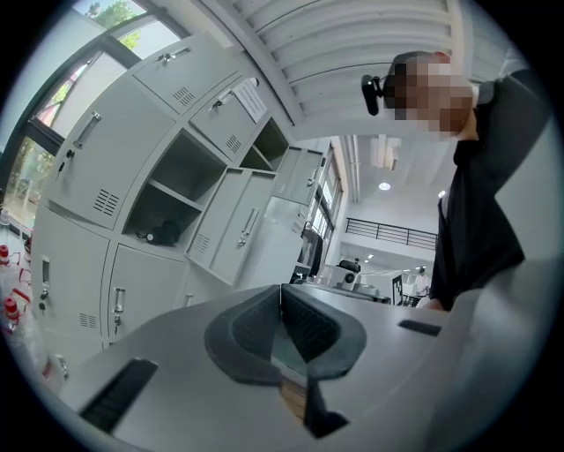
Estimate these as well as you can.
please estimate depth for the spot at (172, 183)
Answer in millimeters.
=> 662 millimeters.
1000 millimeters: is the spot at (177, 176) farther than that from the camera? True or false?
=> False.
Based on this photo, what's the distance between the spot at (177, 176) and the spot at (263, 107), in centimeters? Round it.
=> 66 centimeters.
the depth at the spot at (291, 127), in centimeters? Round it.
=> 160 centimeters.
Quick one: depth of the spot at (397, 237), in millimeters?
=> 4333 millimeters.
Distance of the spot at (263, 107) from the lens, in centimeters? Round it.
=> 61 centimeters.
